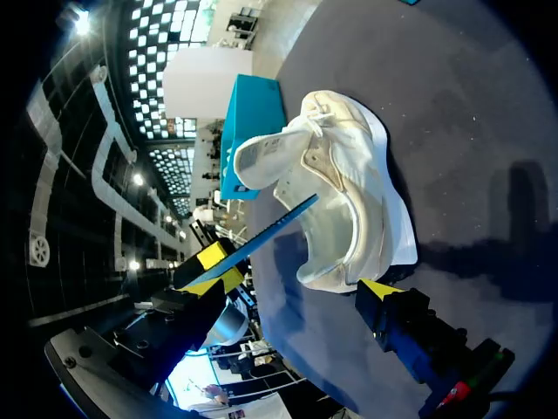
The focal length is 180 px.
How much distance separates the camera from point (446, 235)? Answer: 13.0 centimeters.
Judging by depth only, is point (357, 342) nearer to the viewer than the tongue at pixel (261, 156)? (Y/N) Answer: N.
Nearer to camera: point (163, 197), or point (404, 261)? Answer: Point (404, 261).
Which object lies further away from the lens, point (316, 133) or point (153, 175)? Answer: Point (153, 175).
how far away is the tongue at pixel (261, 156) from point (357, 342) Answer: 30.3 centimeters.
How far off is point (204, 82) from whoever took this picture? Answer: 402.7 centimeters.
